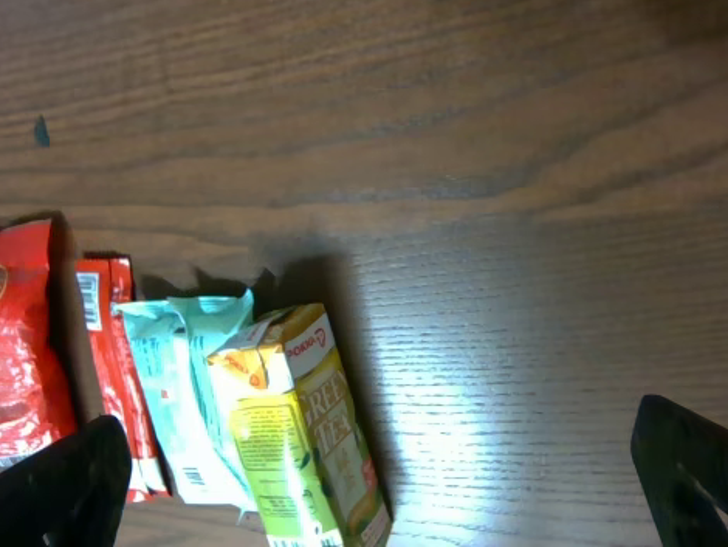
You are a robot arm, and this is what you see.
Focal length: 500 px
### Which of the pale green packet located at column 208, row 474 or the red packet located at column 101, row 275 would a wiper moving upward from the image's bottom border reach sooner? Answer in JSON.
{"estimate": "the pale green packet"}

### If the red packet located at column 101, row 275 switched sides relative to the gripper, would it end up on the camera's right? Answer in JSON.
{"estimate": "yes"}

